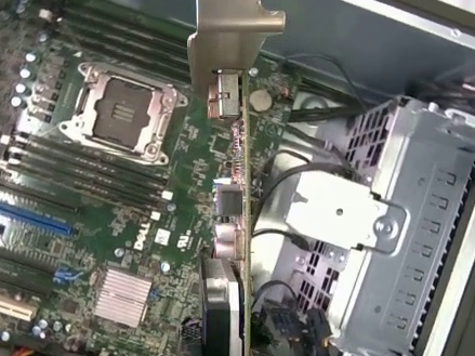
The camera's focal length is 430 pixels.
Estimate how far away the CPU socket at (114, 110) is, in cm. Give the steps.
Real size ≈ 8.3 cm
Opposite edges: (78, 99), (167, 127)
Size in the image = √((167 - 78)² + (127 - 99)²) = 93 px
Distance from the camera = focal length · real size / size in the image = 430 · 8.3 / 93 = 38.4 cm
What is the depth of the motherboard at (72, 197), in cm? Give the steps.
Real size ≈ 30.8 cm
Opposite edges: (23, 332), (141, 14)
Size in the image = √((141 - 23)² + (332 - 14)²) = 339 px
Distance from the camera = focal length · real size / size in the image = 430 · 30.8 / 339 = 39.1 cm
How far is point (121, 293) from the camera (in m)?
0.38
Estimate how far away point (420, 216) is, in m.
0.32
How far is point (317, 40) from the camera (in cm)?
32.0
